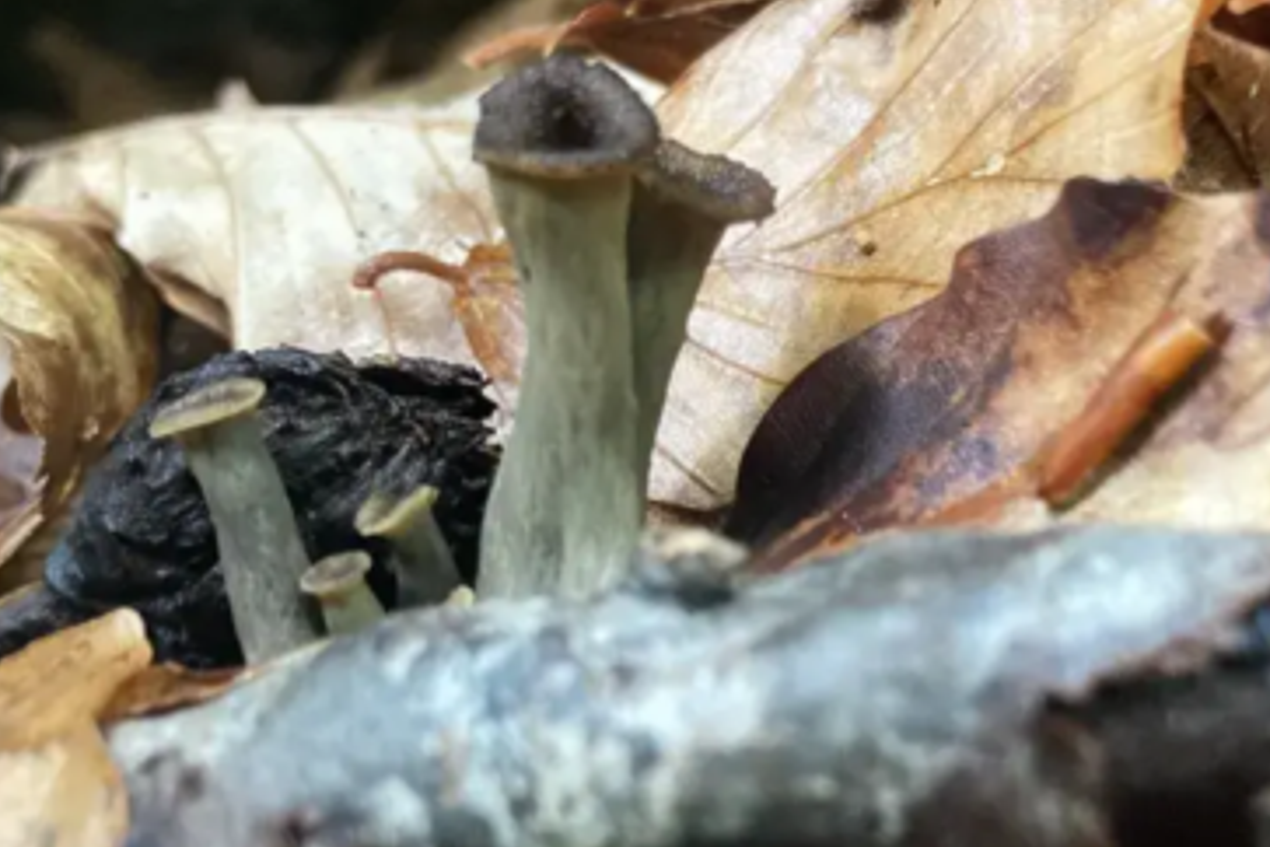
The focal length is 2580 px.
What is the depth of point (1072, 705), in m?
0.139
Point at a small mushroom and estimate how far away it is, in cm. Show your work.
Location: (572, 323)
Edges: (565, 57), (565, 589)
Size in pixels = 589 − 57 = 532 px
Real size ≈ 3.5 cm
Depth = focal length × real size ÷ size in pixels = 2580 × 3.5 ÷ 532 = 17.0 cm
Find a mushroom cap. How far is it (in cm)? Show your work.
Location: (565, 120)
Edges: (481, 120), (655, 120)
Size in pixels = 655 − 481 = 174 px
Real size ≈ 1.1 cm
Depth = focal length × real size ÷ size in pixels = 2580 × 1.1 ÷ 174 = 16.3 cm
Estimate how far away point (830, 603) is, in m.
0.147
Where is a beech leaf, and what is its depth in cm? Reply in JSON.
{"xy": [1201, 435], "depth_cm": 15.9}
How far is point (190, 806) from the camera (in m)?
0.154
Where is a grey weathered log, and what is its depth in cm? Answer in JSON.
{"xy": [711, 740], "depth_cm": 14.4}
